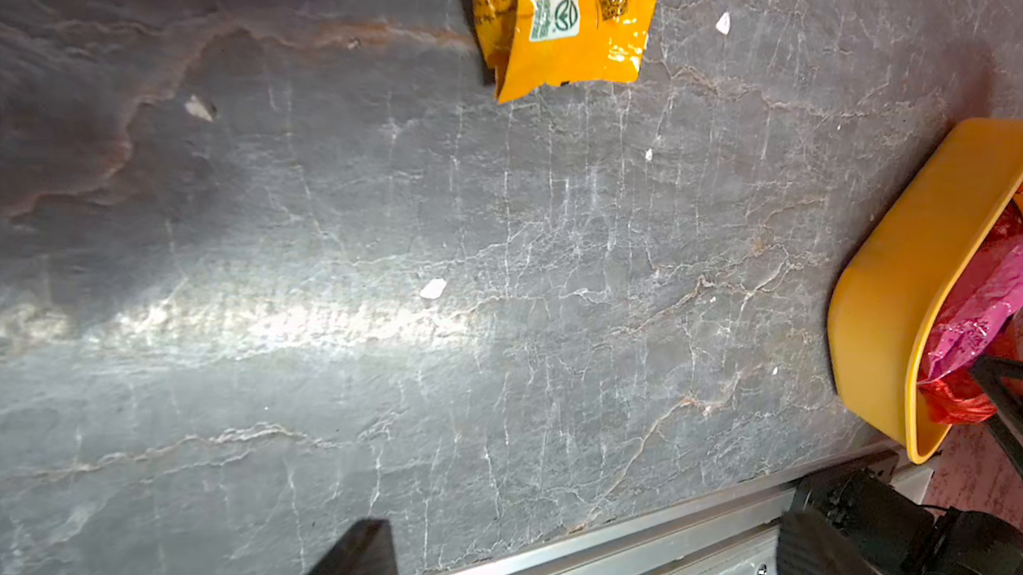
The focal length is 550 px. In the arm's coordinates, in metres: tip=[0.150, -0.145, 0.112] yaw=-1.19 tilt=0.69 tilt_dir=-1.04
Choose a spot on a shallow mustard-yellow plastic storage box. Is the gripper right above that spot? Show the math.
Shallow mustard-yellow plastic storage box: at (914, 254)
Going straight down, the gripper lands at: (376, 304)
Error right in the image ≈ 0.313 m
Error up in the image ≈ -0.057 m (as if seen from straight overhead; perspective puts the point's pixel above the landing spot)
Image right, in the arm's axes = (cos(yaw), sin(yaw)) = (cos(-1.19), sin(-1.19)) = (0.372, -0.928)
Image up, in the arm's axes = (-sin(yaw), cos(yaw)) = (0.928, 0.372)
Move = error right × image right + error up × image up = 0.313 × (0.372, -0.928) + (-0.057) × (0.928, 0.372) = (0.064, -0.312) m
Target = tip + move = (0.150, -0.145) + (0.064, -0.312) = (0.214, -0.457) m
Distance to move = √(0.064² + (-0.312)²) = 0.318 m
Lined up (within 0.02 m)? 0.318 ≥ 0.02, so no
